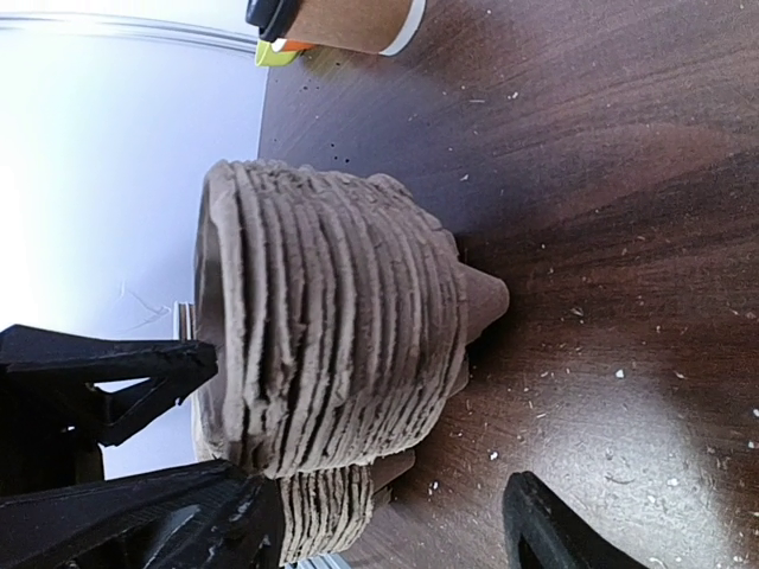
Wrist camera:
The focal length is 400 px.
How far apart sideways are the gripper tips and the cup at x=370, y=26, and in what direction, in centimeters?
1.1cm to the left, roughly.
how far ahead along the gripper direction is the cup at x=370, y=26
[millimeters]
Roughly 203mm.
